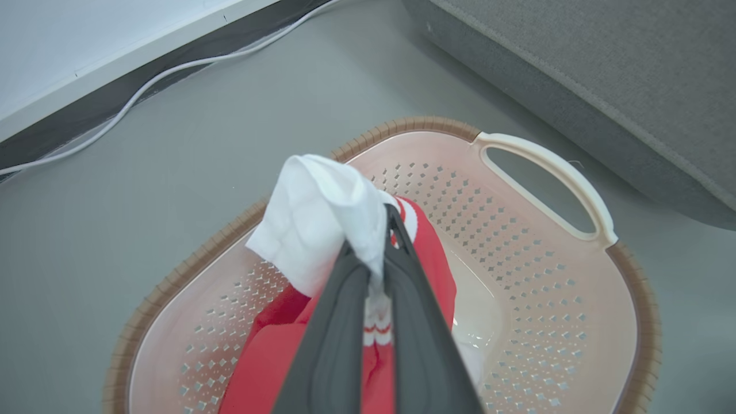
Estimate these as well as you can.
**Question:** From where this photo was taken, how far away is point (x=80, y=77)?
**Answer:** Approx. 0.300 meters.

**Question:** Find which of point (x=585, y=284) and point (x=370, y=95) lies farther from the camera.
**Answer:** Point (x=370, y=95).

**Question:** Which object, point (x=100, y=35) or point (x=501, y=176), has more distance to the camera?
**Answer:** Point (x=100, y=35).

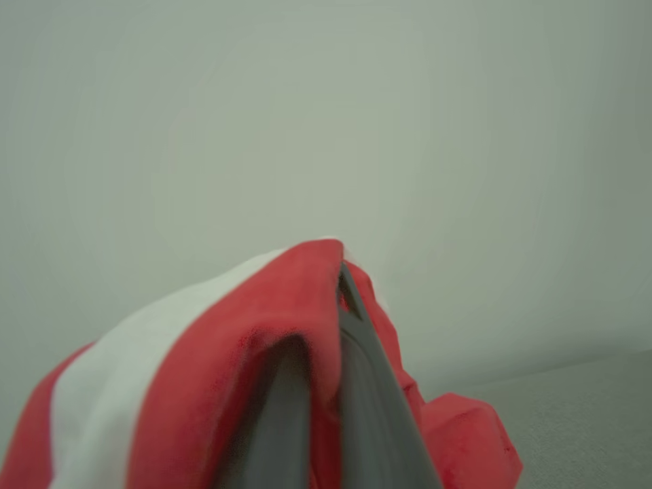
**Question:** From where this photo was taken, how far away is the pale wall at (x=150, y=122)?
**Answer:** Approx. 0.360 meters.

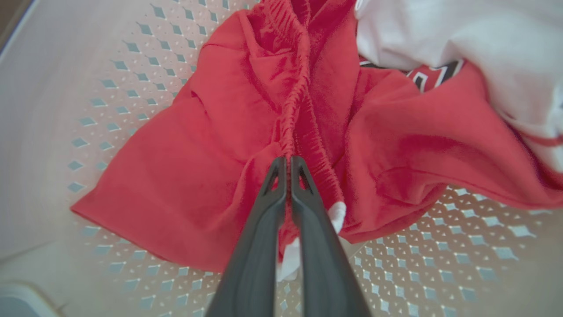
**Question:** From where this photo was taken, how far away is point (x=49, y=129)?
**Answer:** Approx. 0.087 meters.

